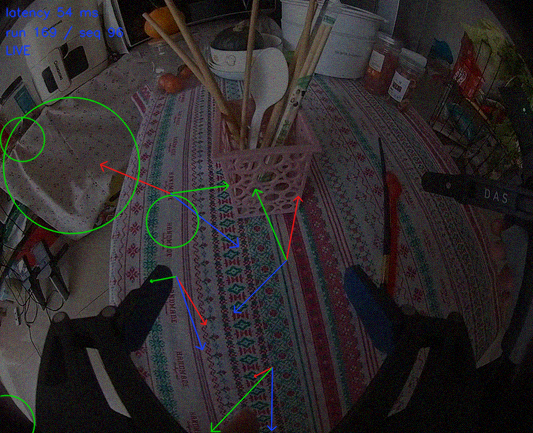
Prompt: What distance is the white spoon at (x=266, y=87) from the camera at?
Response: About 15.4 centimeters.

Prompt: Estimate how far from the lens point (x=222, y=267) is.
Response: About 19.5 centimeters.

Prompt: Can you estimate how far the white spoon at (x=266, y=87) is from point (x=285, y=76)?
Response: About 2.0 centimeters.

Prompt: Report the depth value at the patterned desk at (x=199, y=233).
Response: About 21.3 centimeters.

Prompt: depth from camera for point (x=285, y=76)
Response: About 14.1 centimeters.

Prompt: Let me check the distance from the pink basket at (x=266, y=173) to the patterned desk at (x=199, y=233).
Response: About 10.3 centimeters.

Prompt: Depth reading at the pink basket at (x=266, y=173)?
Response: About 16.0 centimeters.

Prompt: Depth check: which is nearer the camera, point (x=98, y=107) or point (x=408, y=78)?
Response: Point (x=408, y=78).

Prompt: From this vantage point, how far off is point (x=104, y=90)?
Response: About 34.7 centimeters.

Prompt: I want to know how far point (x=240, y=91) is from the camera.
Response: About 33.5 centimeters.

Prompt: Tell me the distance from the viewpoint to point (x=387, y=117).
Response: About 30.6 centimeters.

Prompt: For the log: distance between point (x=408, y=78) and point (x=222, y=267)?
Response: About 44.5 centimeters.

